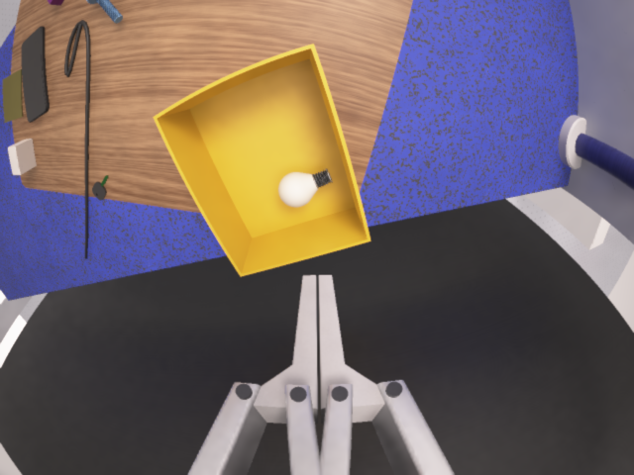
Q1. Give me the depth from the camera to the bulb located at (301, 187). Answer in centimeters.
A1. about 24.7 centimeters

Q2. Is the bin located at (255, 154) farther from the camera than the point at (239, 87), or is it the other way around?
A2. the bin located at (255, 154)

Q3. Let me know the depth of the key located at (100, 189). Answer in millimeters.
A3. about 261 millimeters

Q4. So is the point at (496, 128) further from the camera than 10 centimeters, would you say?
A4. yes

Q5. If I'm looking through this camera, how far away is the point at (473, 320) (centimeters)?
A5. about 30.4 centimeters

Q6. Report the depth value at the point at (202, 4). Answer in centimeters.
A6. about 16.1 centimeters

